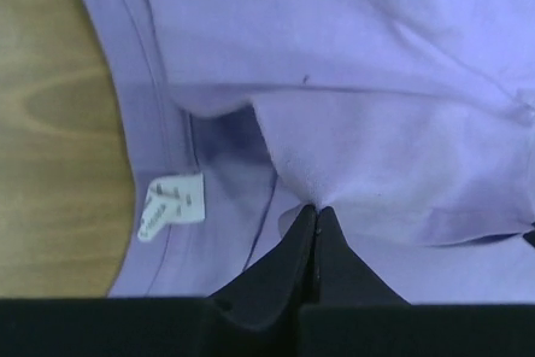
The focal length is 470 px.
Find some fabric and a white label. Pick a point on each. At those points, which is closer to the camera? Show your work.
Fabric: pixel (322, 41), depth ≈ 22.2 cm
White label: pixel (174, 198), depth ≈ 20.1 cm
Compare the depths: 20.1 < 22.2
Closer to the camera: white label
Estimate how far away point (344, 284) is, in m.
0.085
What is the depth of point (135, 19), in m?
0.183
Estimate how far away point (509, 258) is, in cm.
33.8
